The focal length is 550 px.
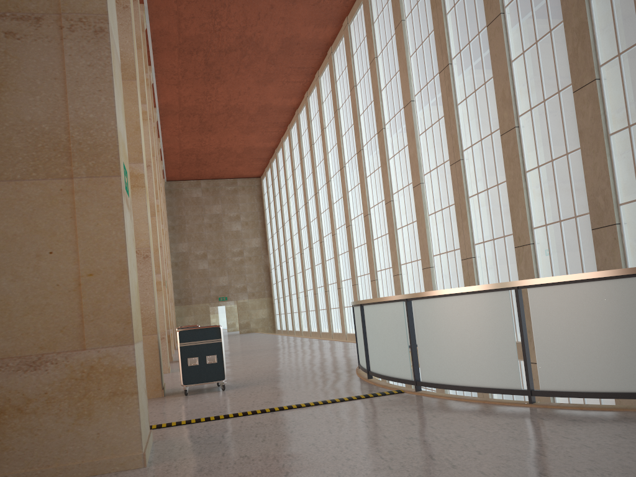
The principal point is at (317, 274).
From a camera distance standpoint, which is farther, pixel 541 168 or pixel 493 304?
pixel 541 168

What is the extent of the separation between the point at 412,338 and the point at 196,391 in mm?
5974

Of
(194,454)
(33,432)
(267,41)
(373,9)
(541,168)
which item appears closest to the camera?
(33,432)

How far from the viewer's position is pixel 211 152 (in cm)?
5126

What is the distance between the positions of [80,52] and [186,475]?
5204mm

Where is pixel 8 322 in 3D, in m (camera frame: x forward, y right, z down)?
(6.34, -3.57, 0.55)

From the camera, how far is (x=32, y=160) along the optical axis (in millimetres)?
6560

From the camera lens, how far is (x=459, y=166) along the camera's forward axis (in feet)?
64.1

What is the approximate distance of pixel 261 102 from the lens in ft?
133

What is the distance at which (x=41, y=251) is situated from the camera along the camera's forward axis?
21.3ft

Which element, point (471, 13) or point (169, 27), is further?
point (169, 27)

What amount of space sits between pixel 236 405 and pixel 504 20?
45.1ft

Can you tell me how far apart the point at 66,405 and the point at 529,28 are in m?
15.3

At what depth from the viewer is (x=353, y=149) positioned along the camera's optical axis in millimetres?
31057

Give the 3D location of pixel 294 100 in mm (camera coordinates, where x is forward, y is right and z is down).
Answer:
(40777, -1728, -12926)

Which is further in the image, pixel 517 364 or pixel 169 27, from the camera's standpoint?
pixel 169 27

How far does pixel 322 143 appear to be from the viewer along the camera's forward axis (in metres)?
37.2

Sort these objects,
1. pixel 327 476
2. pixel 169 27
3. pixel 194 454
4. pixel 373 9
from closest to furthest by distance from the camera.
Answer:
1. pixel 327 476
2. pixel 194 454
3. pixel 373 9
4. pixel 169 27

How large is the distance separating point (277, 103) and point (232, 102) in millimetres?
3409

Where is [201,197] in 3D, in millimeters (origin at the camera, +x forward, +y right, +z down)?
(60662, -12854, -8536)

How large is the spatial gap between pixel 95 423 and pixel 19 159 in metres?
3.25

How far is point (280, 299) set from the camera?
5740 centimetres

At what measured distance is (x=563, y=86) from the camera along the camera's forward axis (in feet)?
47.2
